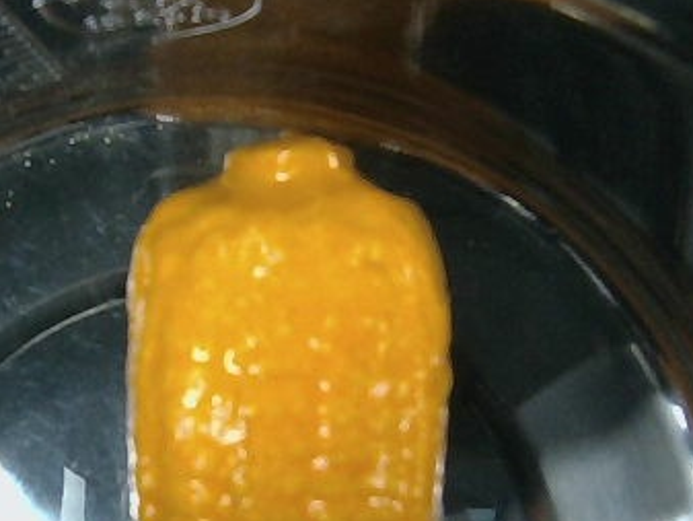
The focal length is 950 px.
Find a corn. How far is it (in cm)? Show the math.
Pixel: (288, 369)
Opposite edges: (132, 474), (441, 474)
Apparent span = 441 - 132 = 309 px
Physical span ≈ 3.8 cm
Distance from the camera = focal length × physical span / apparent span = 950 × 3.8 / 309 = 11.7 cm
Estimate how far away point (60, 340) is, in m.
0.169
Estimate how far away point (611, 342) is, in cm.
16.3
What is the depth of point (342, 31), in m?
0.128
